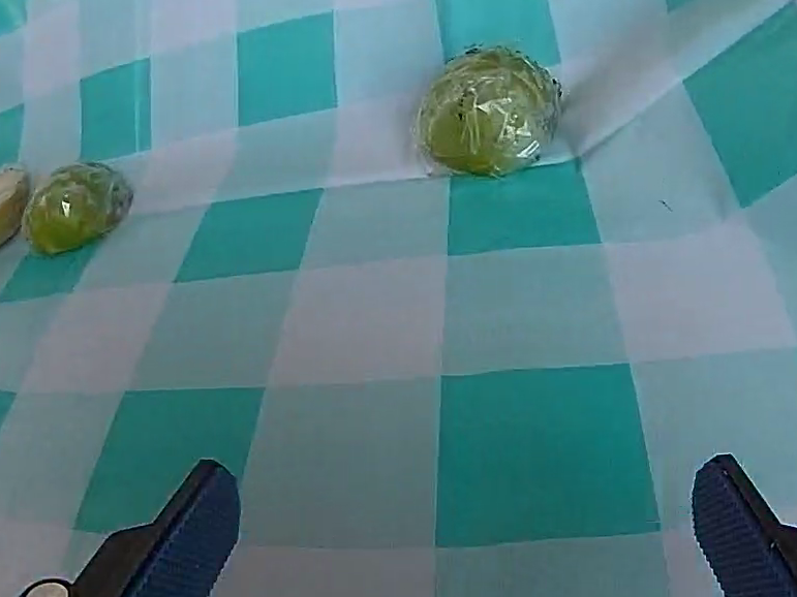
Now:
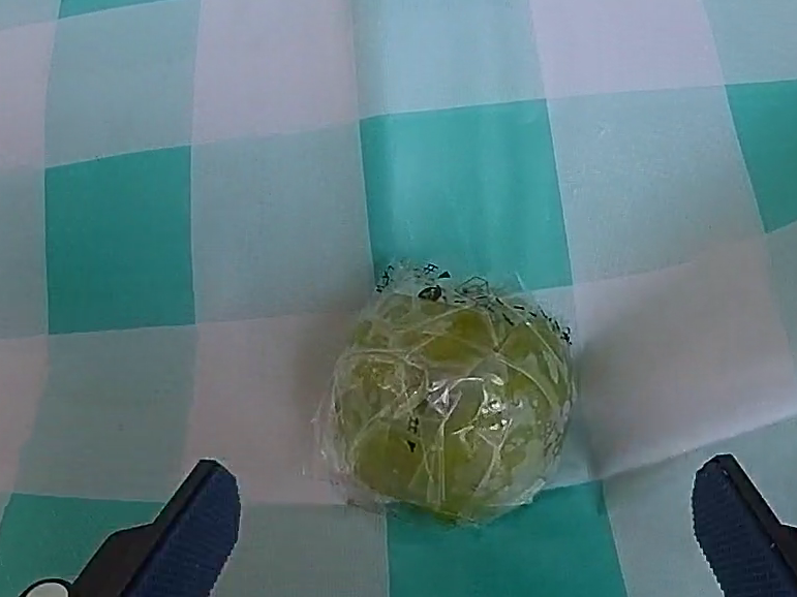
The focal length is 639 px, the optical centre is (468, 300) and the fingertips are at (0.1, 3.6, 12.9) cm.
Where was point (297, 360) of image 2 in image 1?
[400, 112]
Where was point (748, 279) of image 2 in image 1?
[654, 33]
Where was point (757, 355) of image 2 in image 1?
[653, 63]
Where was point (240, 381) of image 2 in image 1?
[365, 129]
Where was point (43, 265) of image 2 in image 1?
[236, 88]
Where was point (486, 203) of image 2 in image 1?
[509, 23]
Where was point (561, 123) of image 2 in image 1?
out of view
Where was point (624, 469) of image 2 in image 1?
[590, 146]
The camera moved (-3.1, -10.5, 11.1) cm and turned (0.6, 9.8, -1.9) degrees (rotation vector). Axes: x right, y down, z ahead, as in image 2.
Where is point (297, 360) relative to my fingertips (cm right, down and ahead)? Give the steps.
Match in image 1: (400, 112)
Lens distortion: small
Without the rotation = (400, 112) rotated by (-0.6, -9.8, 1.9) degrees = (293, 109)
Shift in y = 109 − 360 = -251 px
Pixels from centre = 109 − 300 = -191 px
Depth = (focal length × move down − pixels from centre × move ahead) ÷ shift = (639 × (-10.5) − (-191) × 11.1) ÷ (-251) = (-6709.5 − (-2120.1)) ÷ (-251) = -4589.4 ÷ (-251) = 18.3 cm
Right of the camera ≈ -5.1 cm
Down from the camera ≈ 1.8 cm
From the fingertips = (right, down, depth) − fingertips = (-5.1, 1.8, 18.3) − (0.1, 3.6, 12.9) = (-5.2, -1.8, 5.4) cm
Between the fingers? no
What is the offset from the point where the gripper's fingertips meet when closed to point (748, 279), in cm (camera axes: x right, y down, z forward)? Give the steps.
Match in image 1: (654, 33)
Lens distortion: too large to triangulate
Depth by eye ≈ 15.2 cm
Right of the camera ≈ 7.2 cm
Down from the camera ≈ -0.6 cm
From the fingertips = (right, down, depth) − fingertips = (7.2, -0.6, 15.2) − (0.1, 3.6, 12.9) = (7.1, -4.2, 2.3) cm
Between the fingers? no
